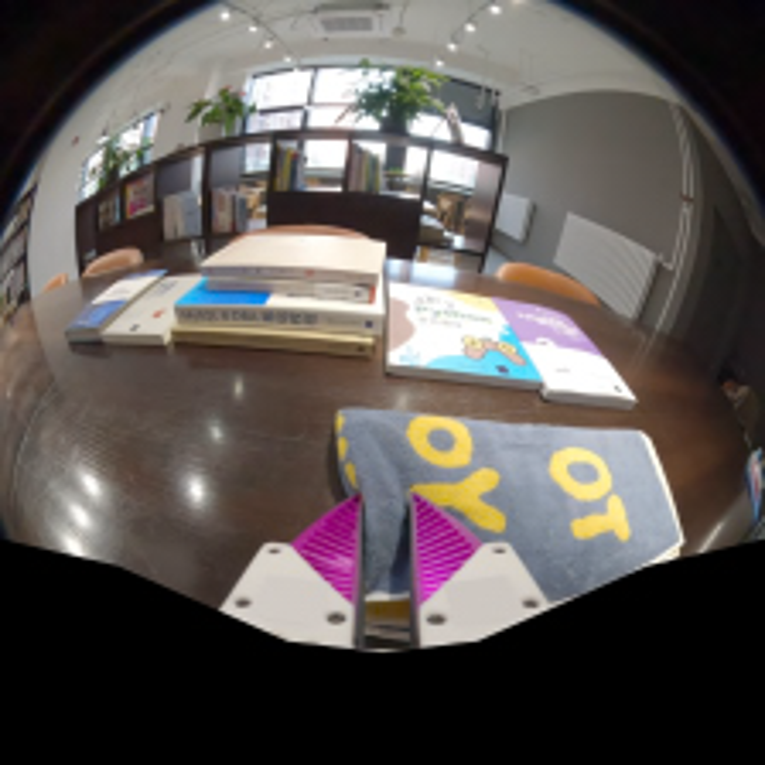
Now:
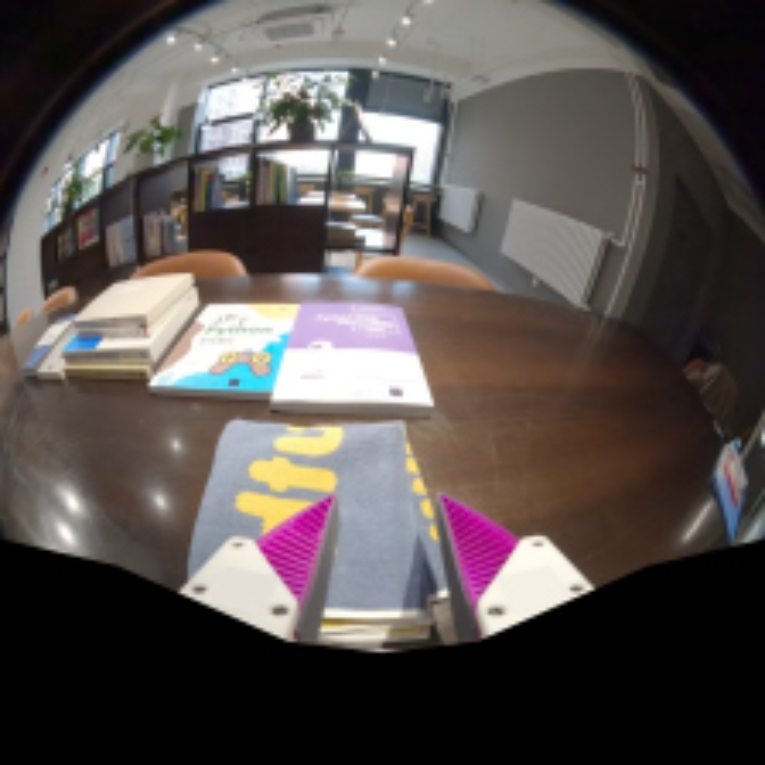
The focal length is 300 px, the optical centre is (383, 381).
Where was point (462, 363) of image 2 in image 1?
[624, 369]
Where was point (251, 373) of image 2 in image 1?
[510, 362]
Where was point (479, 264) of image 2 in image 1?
hidden
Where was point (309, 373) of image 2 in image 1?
[557, 367]
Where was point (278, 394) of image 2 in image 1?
[550, 384]
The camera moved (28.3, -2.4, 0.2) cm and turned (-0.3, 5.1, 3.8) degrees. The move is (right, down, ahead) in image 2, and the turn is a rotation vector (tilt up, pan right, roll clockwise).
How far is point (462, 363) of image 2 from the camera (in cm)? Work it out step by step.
Match in image 1: (624, 369)
Lens distortion: too large to triangulate
Estimated depth ~ 45.1 cm
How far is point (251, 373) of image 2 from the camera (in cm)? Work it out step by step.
Match in image 1: (510, 362)
Lens distortion: too large to triangulate
Estimated depth ~ 34.5 cm
